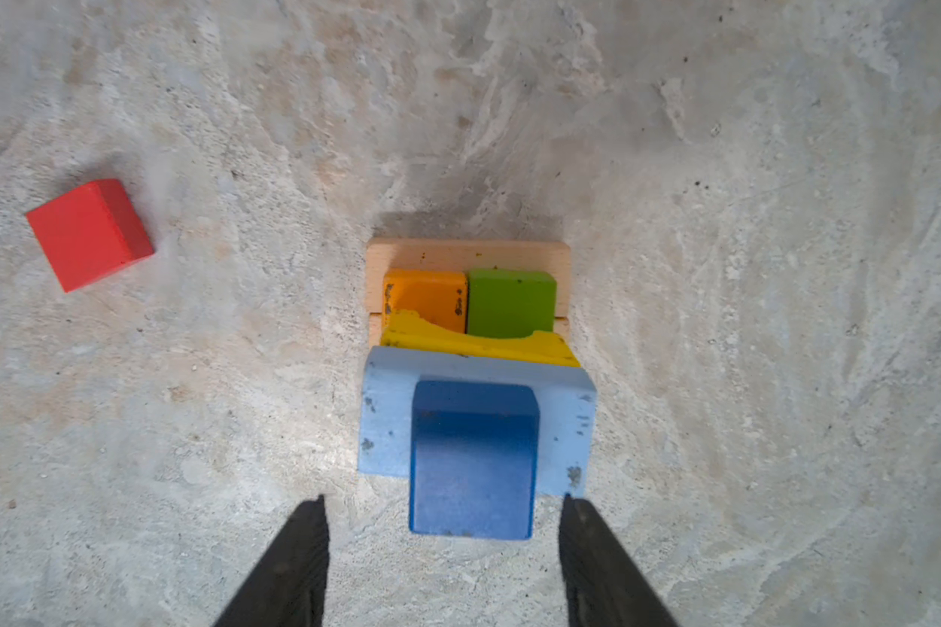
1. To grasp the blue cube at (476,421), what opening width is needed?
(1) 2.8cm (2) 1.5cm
1
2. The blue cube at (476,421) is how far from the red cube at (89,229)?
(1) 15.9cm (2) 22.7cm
1
